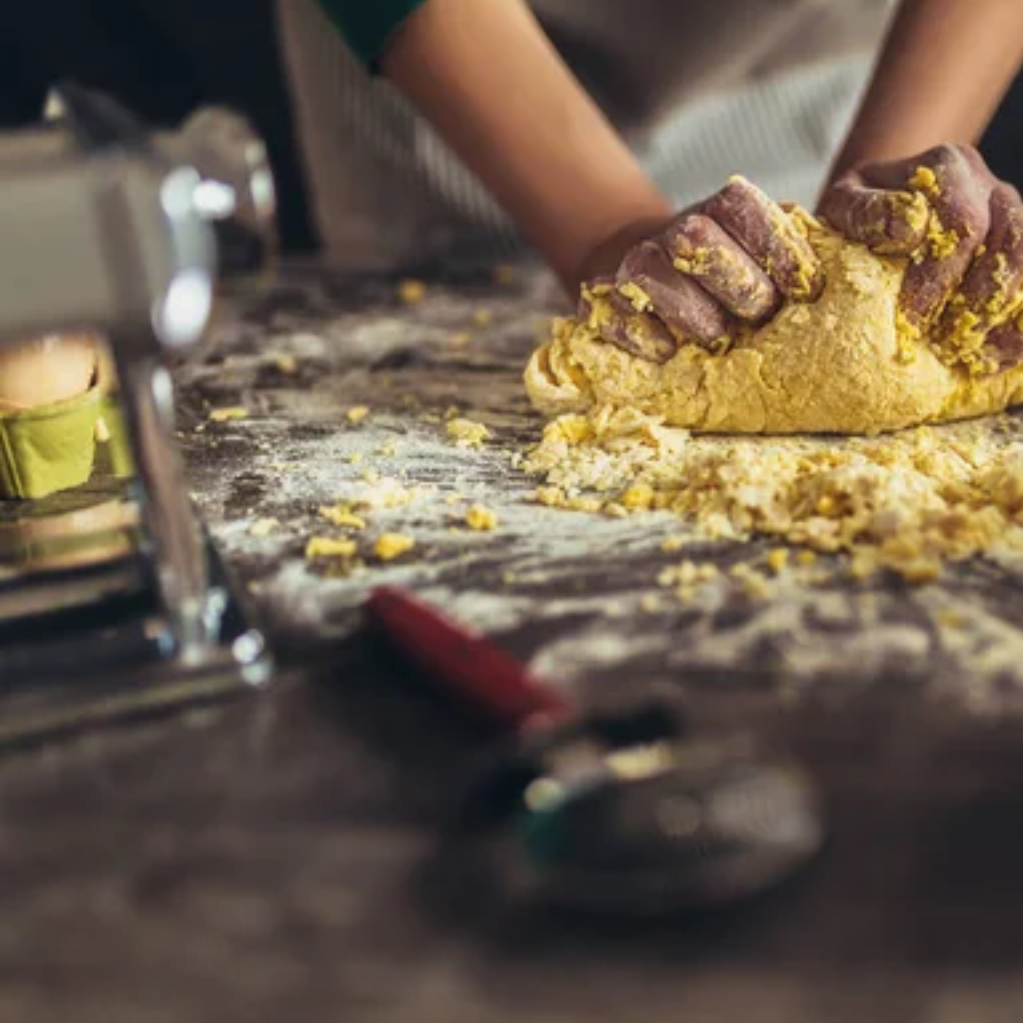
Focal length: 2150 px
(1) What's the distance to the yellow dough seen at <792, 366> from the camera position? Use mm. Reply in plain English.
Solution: The yellow dough seen at <792, 366> sits 903 mm from the camera.
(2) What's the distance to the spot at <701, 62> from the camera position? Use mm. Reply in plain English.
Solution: The spot at <701, 62> sits 1170 mm from the camera.
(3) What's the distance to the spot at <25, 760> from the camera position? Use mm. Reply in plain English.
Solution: The spot at <25, 760> sits 660 mm from the camera.
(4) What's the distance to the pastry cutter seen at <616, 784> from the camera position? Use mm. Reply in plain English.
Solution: The pastry cutter seen at <616, 784> sits 603 mm from the camera.
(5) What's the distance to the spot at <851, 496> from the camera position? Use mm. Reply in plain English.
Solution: The spot at <851, 496> sits 806 mm from the camera.
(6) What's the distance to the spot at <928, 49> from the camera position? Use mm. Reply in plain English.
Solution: The spot at <928, 49> sits 1048 mm from the camera.
